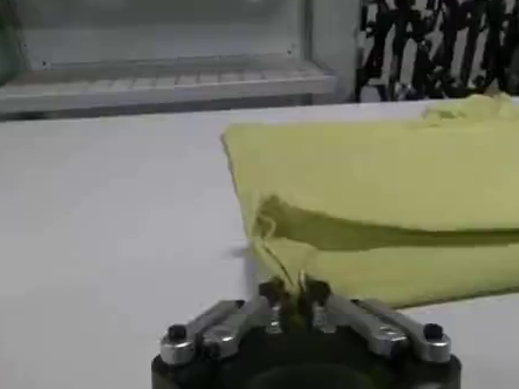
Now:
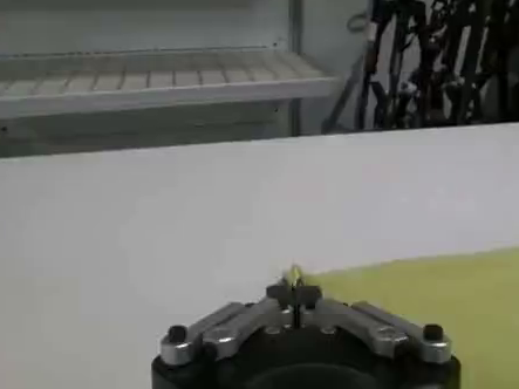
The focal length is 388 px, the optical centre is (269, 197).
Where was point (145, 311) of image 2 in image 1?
[161, 180]
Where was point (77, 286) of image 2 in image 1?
[122, 171]
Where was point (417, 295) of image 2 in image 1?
[330, 176]
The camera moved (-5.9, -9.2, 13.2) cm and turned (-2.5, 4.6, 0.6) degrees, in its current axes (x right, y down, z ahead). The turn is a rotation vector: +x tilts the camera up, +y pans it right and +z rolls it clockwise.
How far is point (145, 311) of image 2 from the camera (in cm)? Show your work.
In image 1: (161, 180)
Lens distortion: small
With the camera's turn undone = (161, 180) rotated by (2.5, -4.6, -0.6) degrees = (126, 164)
Parallax in y = 164 - 311 = -147 px
Pixels from centre = 164 - 197 = -33 px
Depth = (focal length * move down - pixels from centre * move ahead) / parallax = (388 * (-9.2) - (-33) * 13.2) / (-147) = (-3569.6 - (-435.6)) / (-147) = -3134 / (-147) = 21.3 cm
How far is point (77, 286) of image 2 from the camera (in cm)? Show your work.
In image 1: (122, 171)
Lens distortion: small
With the camera's turn undone = (122, 171) rotated by (2.5, -4.6, -0.6) degrees = (84, 154)
Parallax in y = 154 - 286 = -132 px
Pixels from centre = 154 - 197 = -43 px
Depth = (focal length * move down - pixels from centre * move ahead) / parallax = (388 * (-9.2) - (-43) * 13.2) / (-132) = (-3569.6 - (-567.6)) / (-132) = -3002 / (-132) = 22.7 cm
